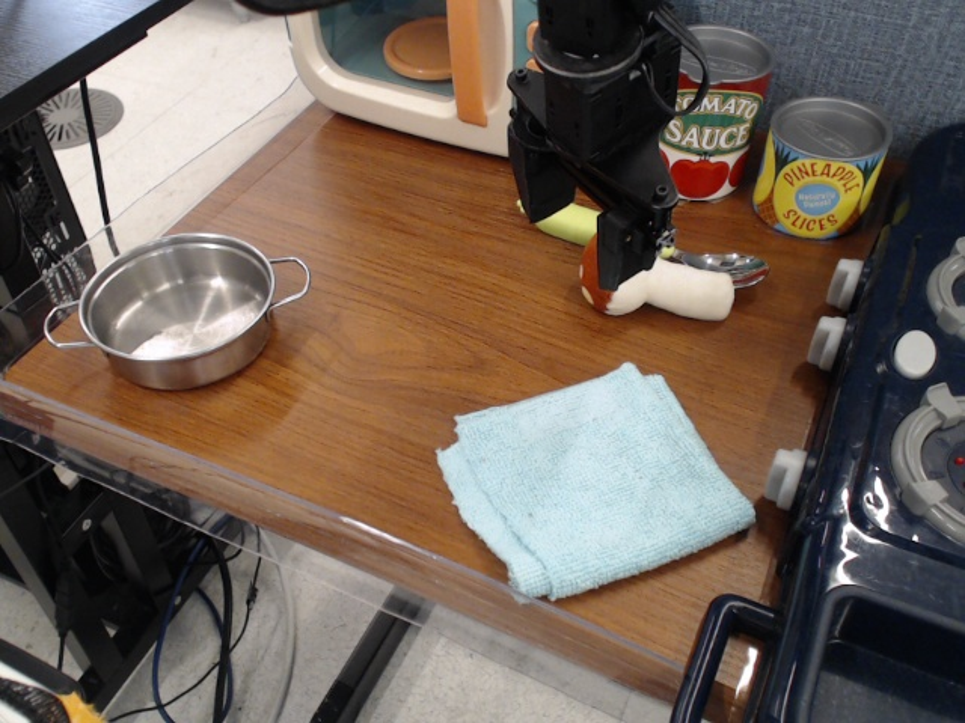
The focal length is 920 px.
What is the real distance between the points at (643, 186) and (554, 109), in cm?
4.7
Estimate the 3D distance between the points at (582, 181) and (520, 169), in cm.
3.6
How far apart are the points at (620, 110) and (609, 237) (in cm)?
4.9
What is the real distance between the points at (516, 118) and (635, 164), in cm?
6.9
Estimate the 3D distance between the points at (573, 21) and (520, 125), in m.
0.083
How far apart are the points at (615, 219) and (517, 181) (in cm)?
7.4
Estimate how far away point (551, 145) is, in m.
0.392
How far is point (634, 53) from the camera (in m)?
0.324
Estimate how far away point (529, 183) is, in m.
0.412
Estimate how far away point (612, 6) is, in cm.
30.7
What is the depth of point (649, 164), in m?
0.354
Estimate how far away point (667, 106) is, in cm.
36.3
